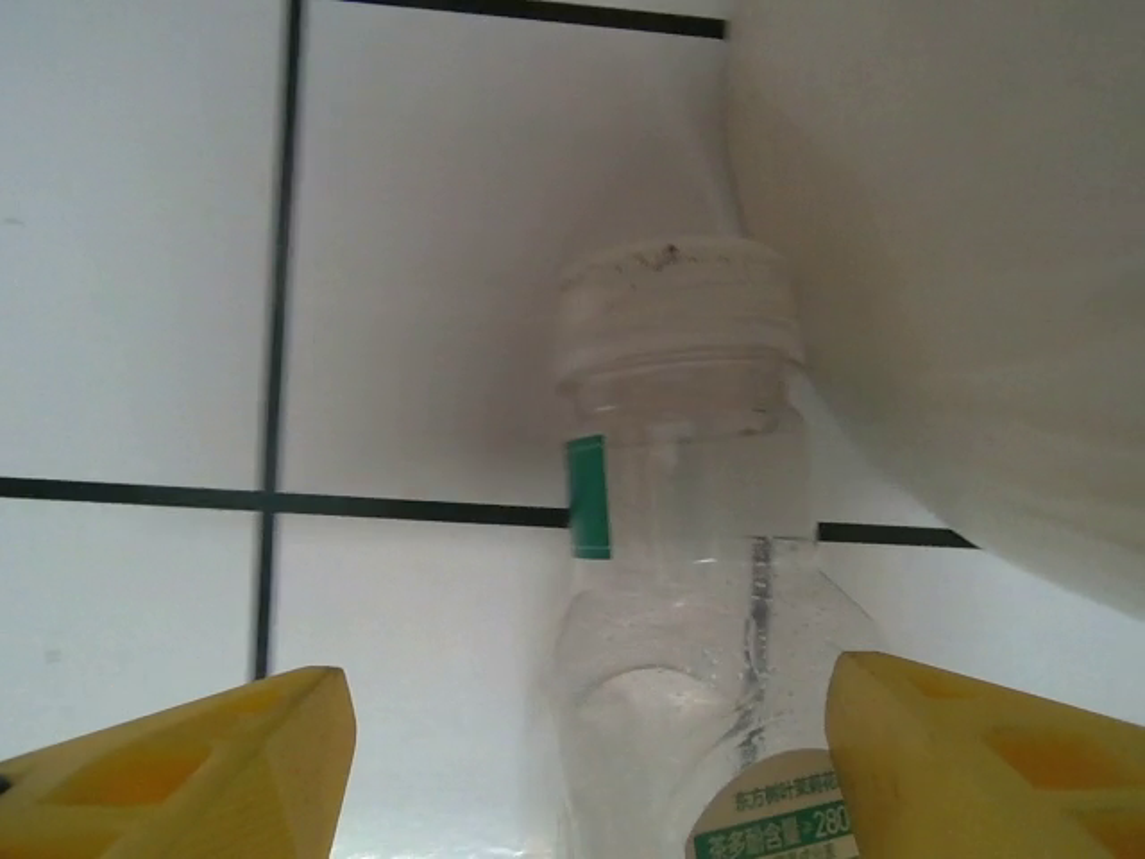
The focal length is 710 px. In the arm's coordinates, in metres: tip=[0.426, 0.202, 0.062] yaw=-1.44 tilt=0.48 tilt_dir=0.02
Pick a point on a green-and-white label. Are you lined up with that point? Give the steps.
Green-and-white label: pixel (591, 527)
Where the gripper would land: (572, 615)
Offset right in the picture ≈ 0.003 m
Offset up in the picture ≈ 0.021 m
Picture right, in the arm's axes = (cos(yaw), sin(yaw)) = (cos(-1.44), sin(-1.44)) = (0.130, -0.991)
Picture up, in the arm's axes = (-sin(yaw), cos(yaw)) = (0.991, 0.130)
Move = offset right × picture right + offset up × picture up = 0.003 × (0.130, -0.991) + 0.021 × (0.991, 0.130) = (0.021, 0.000) m
New position = tip + move = (0.426, 0.202) + (0.021, 0.000) = (0.447, 0.202) m
Distance to move = √(0.021² + 0.000²) = 0.021 m
Lined up (within 0.02 m)? 0.021 ≥ 0.02, so no
